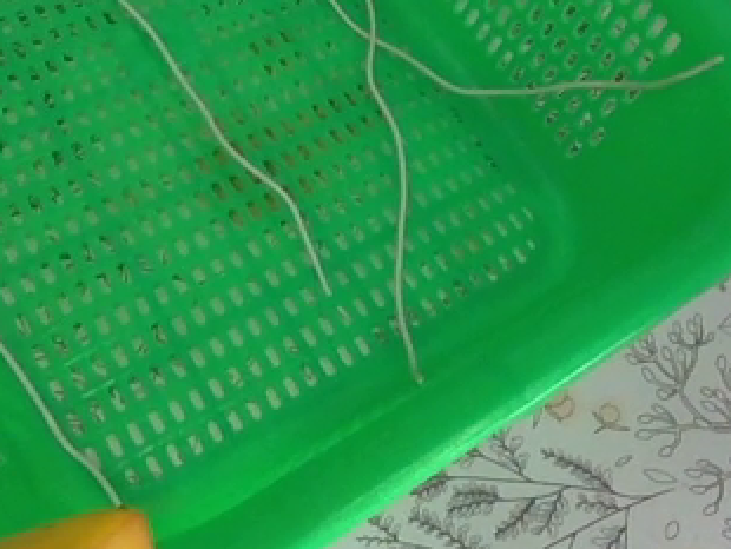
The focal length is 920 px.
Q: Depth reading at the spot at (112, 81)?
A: 330 millimeters
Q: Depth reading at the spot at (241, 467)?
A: 282 millimeters
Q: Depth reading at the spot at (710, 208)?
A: 240 millimeters
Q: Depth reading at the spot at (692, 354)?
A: 319 millimeters
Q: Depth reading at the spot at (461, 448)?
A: 197 millimeters
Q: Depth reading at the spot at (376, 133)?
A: 334 millimeters
